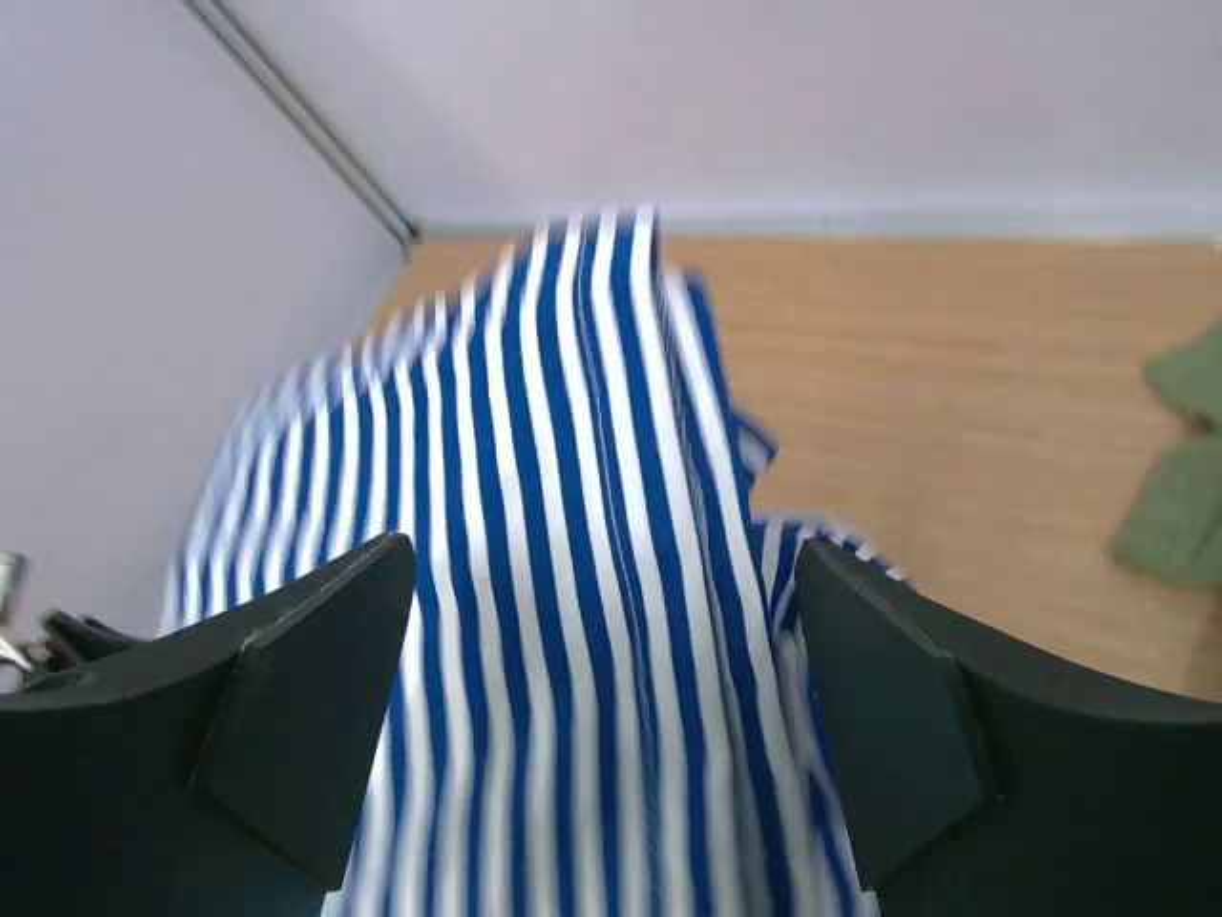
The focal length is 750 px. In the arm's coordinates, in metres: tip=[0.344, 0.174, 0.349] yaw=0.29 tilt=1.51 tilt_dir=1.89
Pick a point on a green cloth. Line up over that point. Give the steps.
Green cloth: pixel (1169, 535)
Spot straight below the gripper: (876, 827)
Error right in the picture ≈ 0.179 m
Error up in the picture ≈ 0.125 m
Picture right, in the arm's axes = (cos(yaw), sin(yaw)) = (cos(0.29), sin(0.29)) = (0.958, 0.286)
Picture up, in the arm's axes = (-sin(yaw), cos(yaw)) = (-0.286, 0.958)
Move = error right · picture right + error up · picture up = 0.179 · (0.958, 0.286) + 0.125 · (-0.286, 0.958) = (0.136, 0.171) m
Goal = tip + move = (0.344, 0.174) + (0.136, 0.171) = (0.480, 0.345) m
Length of the move = √(0.136² + 0.171²) = 0.218 m
Already lined up (within 0.02 m)? 0.218 ≥ 0.02, so no
